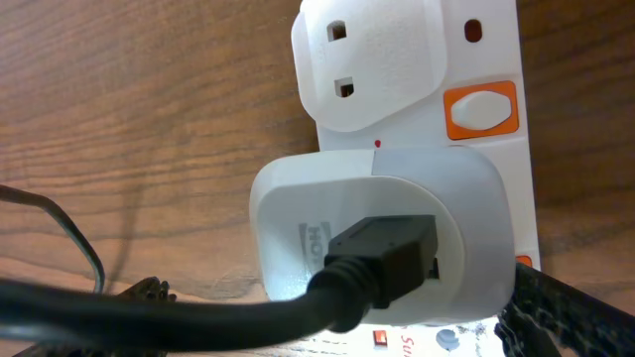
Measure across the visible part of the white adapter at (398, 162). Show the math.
Actual span ≈ 7.8 cm
Edge pixels: (274, 162), (529, 162)
Span in the image = 529 − 274 = 255 px
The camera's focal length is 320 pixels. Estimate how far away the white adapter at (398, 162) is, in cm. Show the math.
Distance from the camera = focal length × actual span ÷ span in the image = 320 × 7.8 ÷ 255 = 9.8 cm
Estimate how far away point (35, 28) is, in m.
0.202
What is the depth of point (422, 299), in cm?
7.5
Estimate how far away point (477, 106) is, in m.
0.097
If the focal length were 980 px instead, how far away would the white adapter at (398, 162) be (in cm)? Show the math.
Distance from the camera = focal length × actual span ÷ span in the image = 980 × 7.8 ÷ 255 = 30.0 cm
